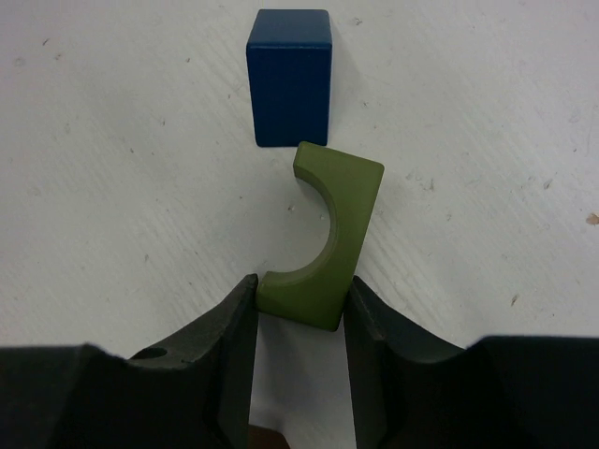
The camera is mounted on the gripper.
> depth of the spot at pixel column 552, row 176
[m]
The spot at pixel column 552, row 176 sits about 0.147 metres away.
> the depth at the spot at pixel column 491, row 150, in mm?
Estimated at 148 millimetres.
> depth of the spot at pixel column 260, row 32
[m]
Close to 0.129 metres.
